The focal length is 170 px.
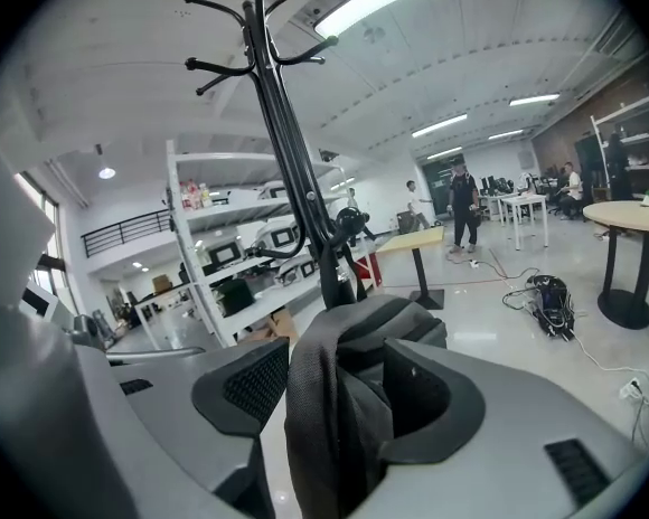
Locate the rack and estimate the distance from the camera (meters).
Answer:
[291,164], 0.228 meters

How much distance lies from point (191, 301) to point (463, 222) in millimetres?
4923

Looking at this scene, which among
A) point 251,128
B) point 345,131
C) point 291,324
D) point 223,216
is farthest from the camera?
point 345,131

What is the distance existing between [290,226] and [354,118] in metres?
2.468

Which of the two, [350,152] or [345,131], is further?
[350,152]

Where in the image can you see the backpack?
(402, 314)

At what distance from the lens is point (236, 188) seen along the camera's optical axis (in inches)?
67.57

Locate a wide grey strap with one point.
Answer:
[318, 422]

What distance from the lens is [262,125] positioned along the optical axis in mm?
1829

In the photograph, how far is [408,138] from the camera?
3516 millimetres

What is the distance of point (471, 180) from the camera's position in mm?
1927

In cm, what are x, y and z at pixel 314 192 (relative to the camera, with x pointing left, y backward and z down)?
(1.4, -22.9, -9.4)

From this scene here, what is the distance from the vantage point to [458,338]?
1.009 metres

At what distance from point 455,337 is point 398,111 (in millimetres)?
3620

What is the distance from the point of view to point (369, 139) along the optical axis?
132.55 inches

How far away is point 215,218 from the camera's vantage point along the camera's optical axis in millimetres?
1133

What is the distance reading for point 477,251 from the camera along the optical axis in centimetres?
222.7

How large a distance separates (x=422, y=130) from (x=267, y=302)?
3.956 m

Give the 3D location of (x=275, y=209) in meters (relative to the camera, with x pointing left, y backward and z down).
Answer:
(0.513, -1.702, -0.523)

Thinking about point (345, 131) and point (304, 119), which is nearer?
point (304, 119)
